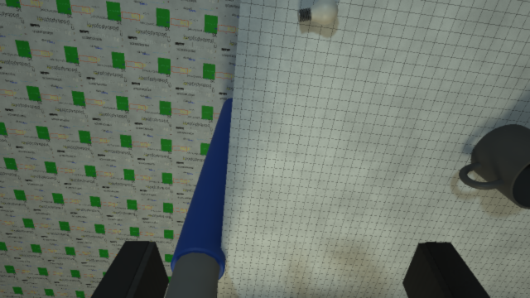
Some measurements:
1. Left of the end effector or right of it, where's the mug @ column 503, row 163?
Hmm, right.
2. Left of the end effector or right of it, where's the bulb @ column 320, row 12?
Hmm, right.
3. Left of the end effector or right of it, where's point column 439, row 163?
Hmm, right.
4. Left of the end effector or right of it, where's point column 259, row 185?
Hmm, left.
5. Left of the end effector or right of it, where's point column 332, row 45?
Hmm, right.
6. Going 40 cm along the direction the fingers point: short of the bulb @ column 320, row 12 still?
no
